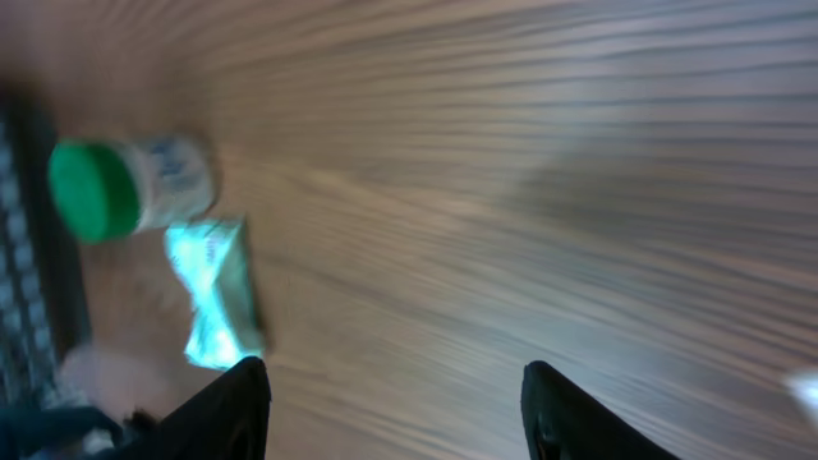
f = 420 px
Operator: How should the gripper move laterally to back off from the green cap seen at (x=95, y=196): to the right or to the left? Format: JSON
Robot: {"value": "right"}
Operator: Does the small bottle seen at (x=129, y=187) have to be shifted right or left in the frame to come in line with the gripper? Format: JSON
Robot: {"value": "right"}
Operator: Will the fingertips go beyond the small bottle seen at (x=129, y=187) if the gripper is pushed forward 40 cm? Format: JSON
Robot: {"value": true}
